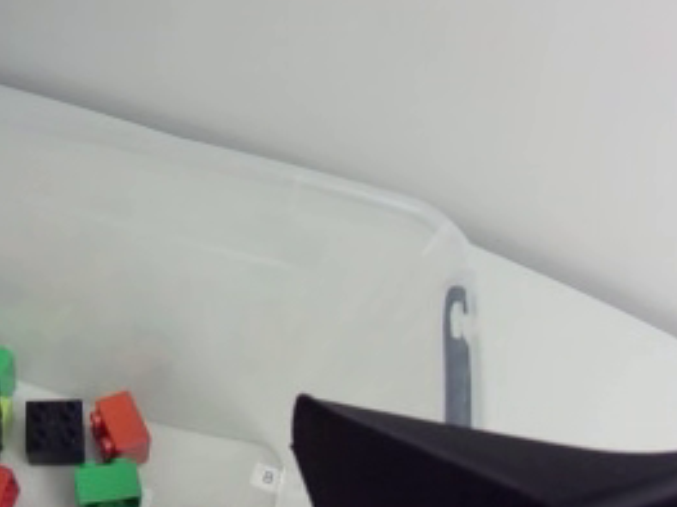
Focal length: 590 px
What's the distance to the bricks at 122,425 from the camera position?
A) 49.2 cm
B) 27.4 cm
B)
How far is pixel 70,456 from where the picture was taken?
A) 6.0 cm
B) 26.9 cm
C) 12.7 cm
B)
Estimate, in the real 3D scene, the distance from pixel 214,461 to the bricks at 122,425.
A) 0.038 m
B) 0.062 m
B)
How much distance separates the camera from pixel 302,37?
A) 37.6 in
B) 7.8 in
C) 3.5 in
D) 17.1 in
D)
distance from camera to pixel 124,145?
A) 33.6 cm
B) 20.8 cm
B)
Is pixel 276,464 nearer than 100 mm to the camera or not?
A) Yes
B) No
B)
